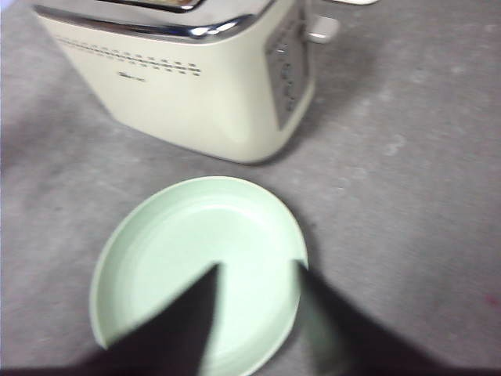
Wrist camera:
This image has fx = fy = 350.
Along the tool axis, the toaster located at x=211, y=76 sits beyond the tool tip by 8 in.
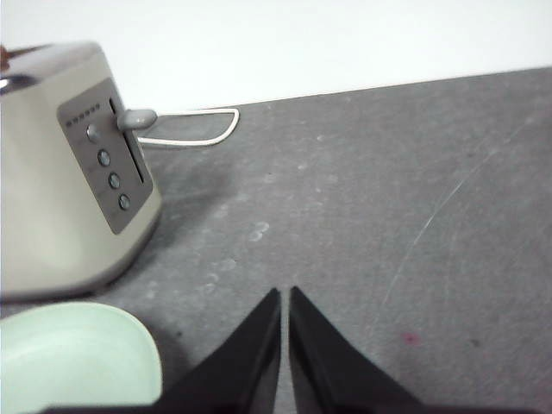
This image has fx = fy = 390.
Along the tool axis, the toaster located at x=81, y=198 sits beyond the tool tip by 7 in.
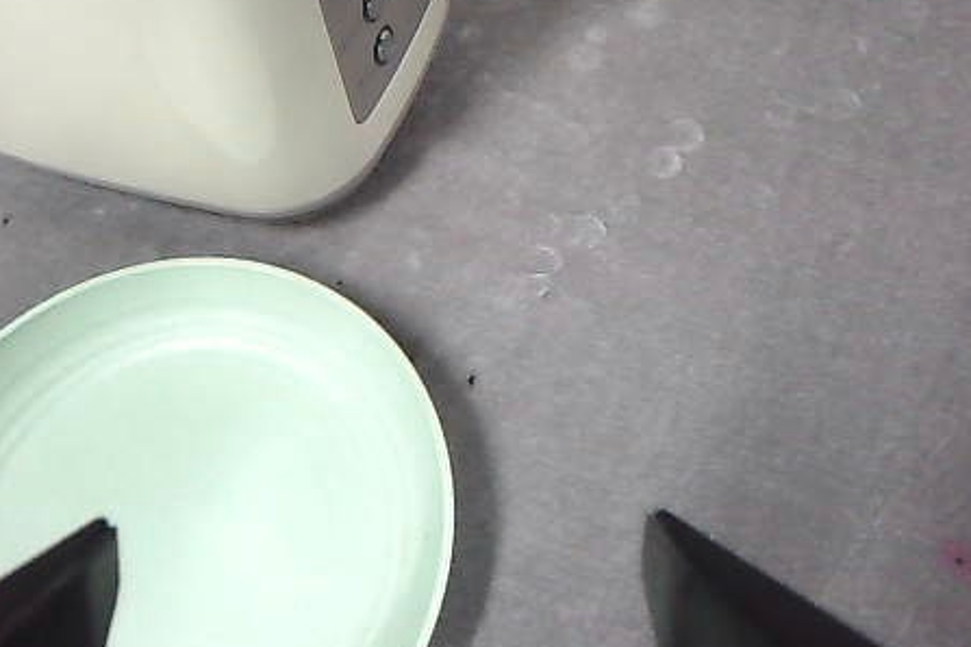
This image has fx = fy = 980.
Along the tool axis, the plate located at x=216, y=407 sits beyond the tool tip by 9 in.
